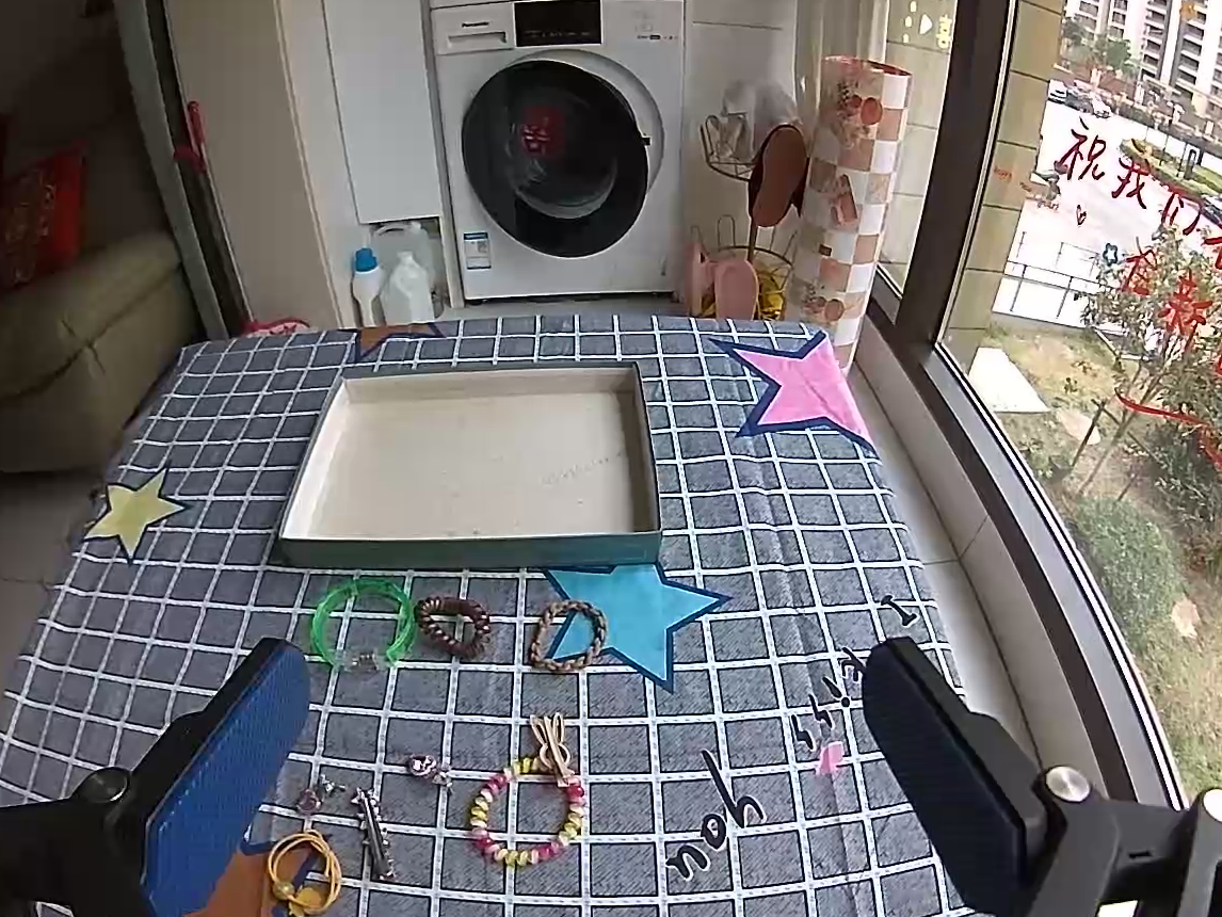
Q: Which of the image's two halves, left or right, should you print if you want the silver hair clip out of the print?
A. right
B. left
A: A
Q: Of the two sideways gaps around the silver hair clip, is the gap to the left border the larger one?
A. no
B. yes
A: A
